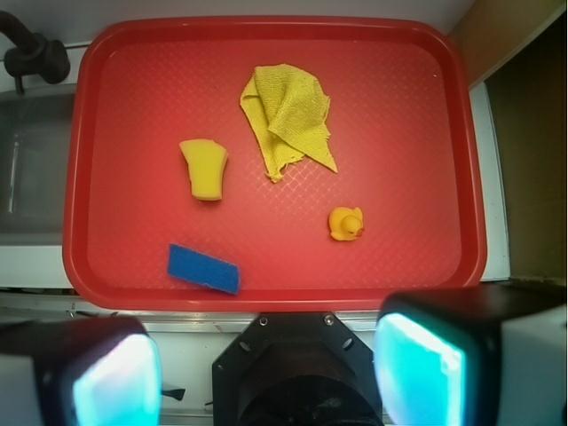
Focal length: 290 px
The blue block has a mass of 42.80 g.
- Give me the depth of point (311, 256). Tell me briefly.
- Point (311, 256) lies at roughly 286 millimetres from the camera.
- How far away from the viewer does the red tray at (97, 160) sit? Answer in a sentence.
- The distance from the camera to the red tray at (97, 160) is 293 millimetres.
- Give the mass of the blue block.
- The blue block has a mass of 42.80 g.
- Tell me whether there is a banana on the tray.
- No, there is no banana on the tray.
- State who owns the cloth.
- I can't tell from the photo who owns the cloth.
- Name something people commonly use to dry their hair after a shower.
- A towel
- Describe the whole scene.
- A red tray holds a crumpled yellow cloth, a yellow tapered block, a small yellow rubber duck and a blue rectangular block. A dark tap and a grey sink are partly visible at the left. Parts of a gripper with bright, glowing patches show along the bottom edge.
